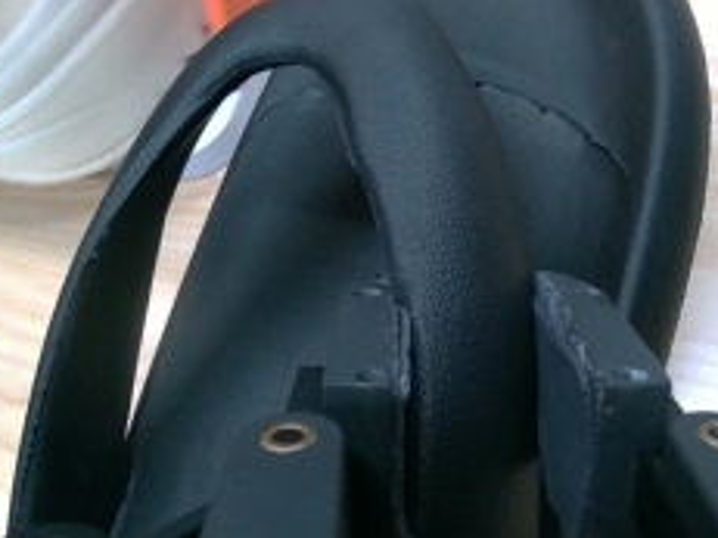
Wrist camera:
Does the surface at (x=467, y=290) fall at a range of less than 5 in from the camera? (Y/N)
Y.
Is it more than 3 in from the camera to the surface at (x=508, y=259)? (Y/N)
Y.
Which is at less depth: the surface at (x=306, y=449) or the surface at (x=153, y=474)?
surface at (x=306, y=449)
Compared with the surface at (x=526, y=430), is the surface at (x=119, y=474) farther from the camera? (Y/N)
Y.
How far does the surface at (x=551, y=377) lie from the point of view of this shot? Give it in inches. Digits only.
3.3
